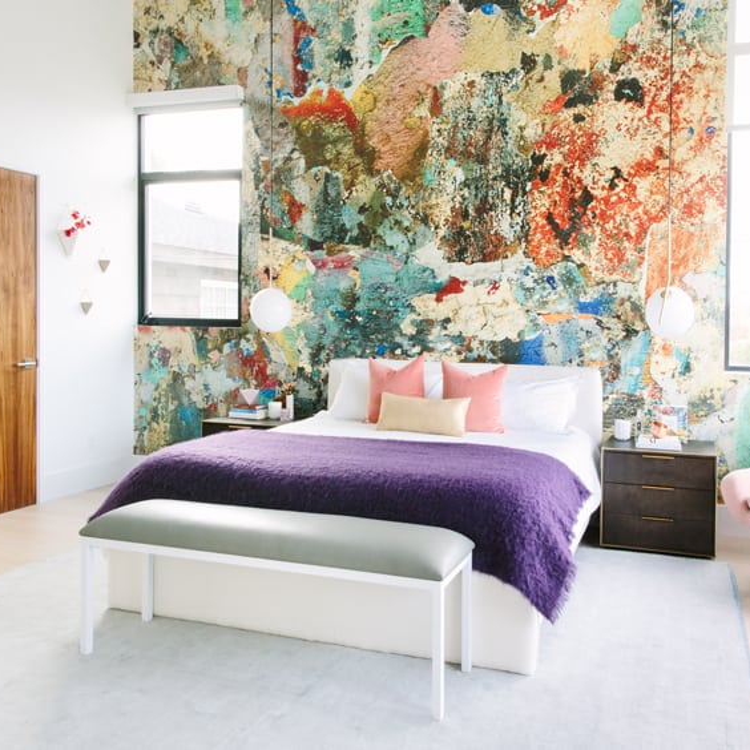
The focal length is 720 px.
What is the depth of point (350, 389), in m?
4.617
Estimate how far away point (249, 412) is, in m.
5.059
